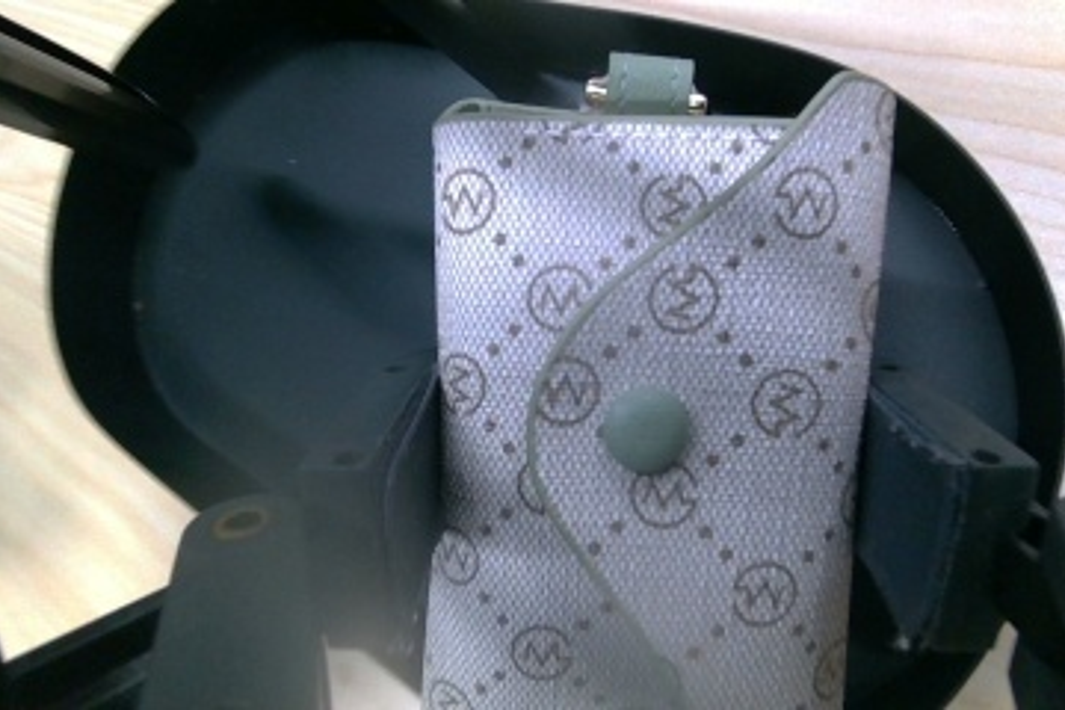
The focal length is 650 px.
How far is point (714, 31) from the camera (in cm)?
12.9
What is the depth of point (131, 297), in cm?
23.6
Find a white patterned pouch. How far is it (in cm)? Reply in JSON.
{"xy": [661, 244], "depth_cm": 7.6}
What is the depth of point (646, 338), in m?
0.077
